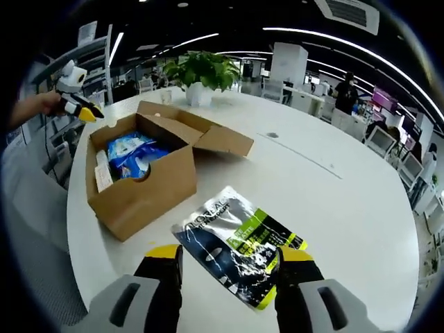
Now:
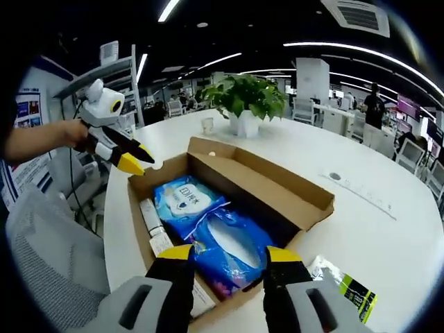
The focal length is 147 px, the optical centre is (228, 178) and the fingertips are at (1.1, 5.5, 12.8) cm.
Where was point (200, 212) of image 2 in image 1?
[134, 151]
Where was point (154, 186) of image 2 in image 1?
[108, 140]
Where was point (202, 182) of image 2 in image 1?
[144, 134]
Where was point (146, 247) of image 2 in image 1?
[90, 177]
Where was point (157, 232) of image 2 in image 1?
[102, 168]
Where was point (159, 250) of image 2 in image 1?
[99, 178]
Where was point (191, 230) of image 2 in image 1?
[123, 161]
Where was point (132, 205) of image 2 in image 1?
[89, 153]
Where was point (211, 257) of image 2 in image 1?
[132, 175]
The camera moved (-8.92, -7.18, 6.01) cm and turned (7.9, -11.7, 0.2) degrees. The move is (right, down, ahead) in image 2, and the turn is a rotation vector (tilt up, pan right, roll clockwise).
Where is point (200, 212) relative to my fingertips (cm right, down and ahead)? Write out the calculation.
Match in image 1: (134, 151)
Lens distortion: too large to triangulate
Estimated depth ≈ 22.7 cm
Right of the camera ≈ -4.5 cm
Down from the camera ≈ 5.4 cm
From the fingertips = (right, down, depth) − fingertips = (-4.5, 5.4, 22.7) − (1.1, 5.5, 12.8) = (-5.6, -0.1, 9.9) cm
Between the fingers? no
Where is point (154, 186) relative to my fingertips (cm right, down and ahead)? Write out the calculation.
Match in image 1: (108, 140)
Lens distortion: too large to triangulate
Estimated depth ≈ 30.2 cm
Right of the camera ≈ -16.7 cm
Down from the camera ≈ 1.8 cm
From the fingertips = (right, down, depth) − fingertips = (-16.7, 1.8, 30.2) − (1.1, 5.5, 12.8) = (-17.8, -3.7, 17.4) cm
Between the fingers? no
